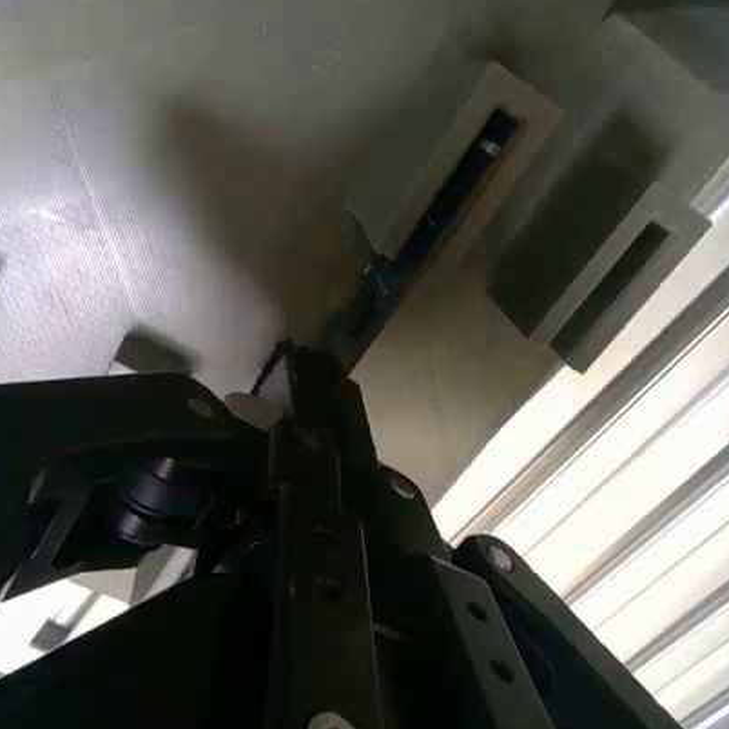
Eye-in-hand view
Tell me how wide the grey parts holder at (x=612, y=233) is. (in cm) I'd put it at 3.5 cm.
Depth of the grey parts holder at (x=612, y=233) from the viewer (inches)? Maybe 5.1 in.
